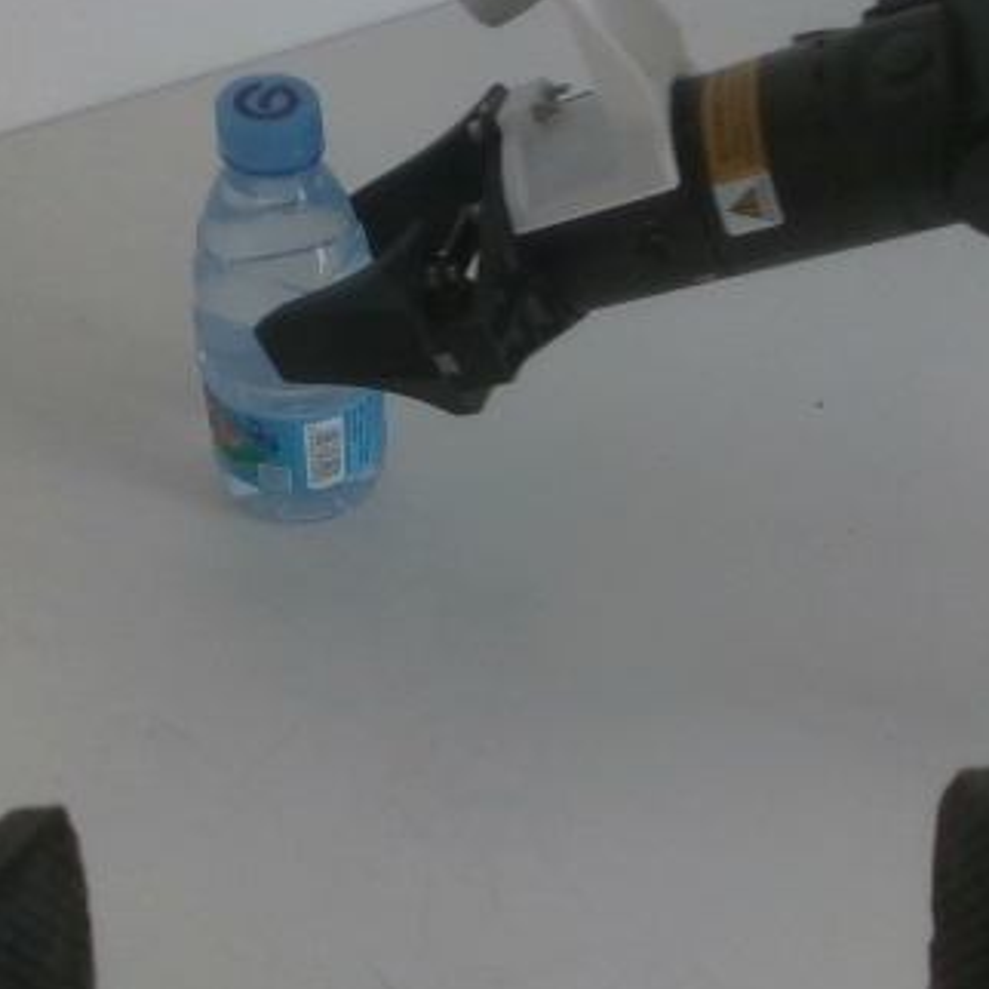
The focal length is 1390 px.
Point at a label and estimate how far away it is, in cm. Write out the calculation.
Pixel: (284, 453)
Opposite edges: (212, 438), (384, 442)
Span in pixels = sqrt((384 - 212)^2 + (442 - 438)^2) = 172 px
Actual span ≈ 6.1 cm
Distance from the camera = focal length * actual span / span in pixels = 1390 * 6.1 / 172 = 49.3 cm
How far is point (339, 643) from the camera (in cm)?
48.5
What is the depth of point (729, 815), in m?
0.45
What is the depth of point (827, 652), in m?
0.49
